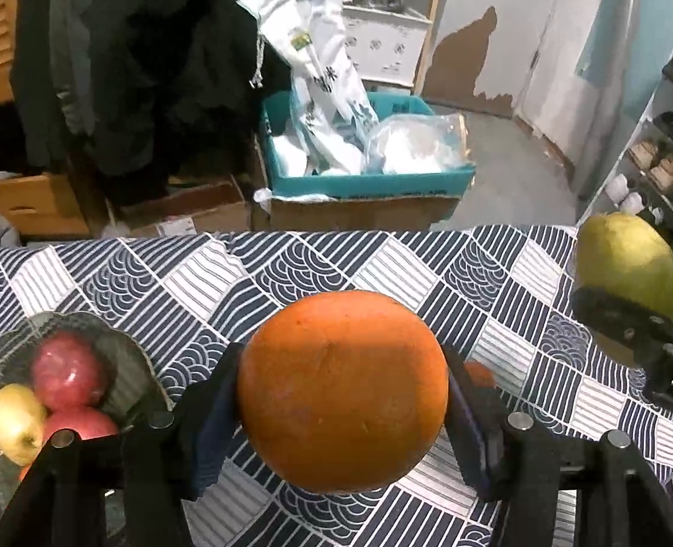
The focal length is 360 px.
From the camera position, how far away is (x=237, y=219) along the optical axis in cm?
72.9

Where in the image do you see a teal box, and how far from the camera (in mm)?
(371, 183), 536 mm

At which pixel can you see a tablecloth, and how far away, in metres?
(400, 271), 0.391 metres

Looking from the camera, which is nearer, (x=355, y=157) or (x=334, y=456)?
(x=334, y=456)

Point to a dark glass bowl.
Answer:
(130, 353)

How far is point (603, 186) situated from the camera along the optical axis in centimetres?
100.7

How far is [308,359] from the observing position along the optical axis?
0.287ft

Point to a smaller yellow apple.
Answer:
(16, 423)

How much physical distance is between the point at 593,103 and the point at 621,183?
24.69 inches

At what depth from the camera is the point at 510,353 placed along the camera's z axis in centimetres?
36.2

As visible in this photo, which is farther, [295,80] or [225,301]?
[295,80]

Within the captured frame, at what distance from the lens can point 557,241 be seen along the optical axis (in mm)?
455

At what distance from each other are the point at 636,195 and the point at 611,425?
0.994m

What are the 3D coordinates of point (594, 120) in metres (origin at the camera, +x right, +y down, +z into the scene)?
(1.110, -0.640, 1.146)

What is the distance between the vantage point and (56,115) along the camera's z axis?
0.429 m

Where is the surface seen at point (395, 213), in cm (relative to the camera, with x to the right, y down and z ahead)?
(10.0, -10.2, 60.3)

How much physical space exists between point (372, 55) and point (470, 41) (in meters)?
1.085

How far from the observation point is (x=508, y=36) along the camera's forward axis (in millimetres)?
1322

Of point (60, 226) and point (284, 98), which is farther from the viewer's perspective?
point (60, 226)

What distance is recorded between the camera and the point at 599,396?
1.070ft

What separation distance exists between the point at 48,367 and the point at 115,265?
0.147 meters
